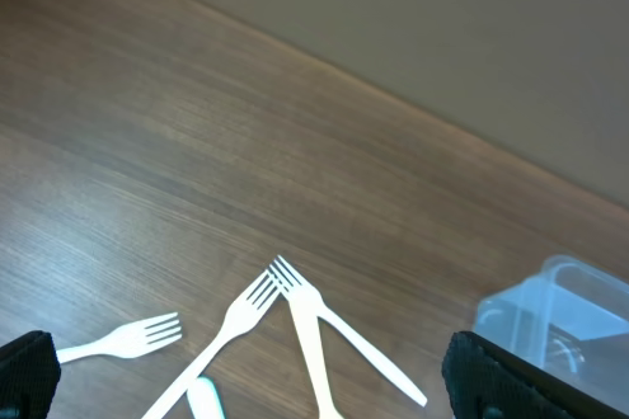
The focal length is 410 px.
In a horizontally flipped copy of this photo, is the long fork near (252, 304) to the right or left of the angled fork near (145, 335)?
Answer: left
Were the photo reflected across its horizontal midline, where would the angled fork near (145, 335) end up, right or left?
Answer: left
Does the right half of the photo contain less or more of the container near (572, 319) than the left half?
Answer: more
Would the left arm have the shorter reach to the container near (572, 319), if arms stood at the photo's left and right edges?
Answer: no
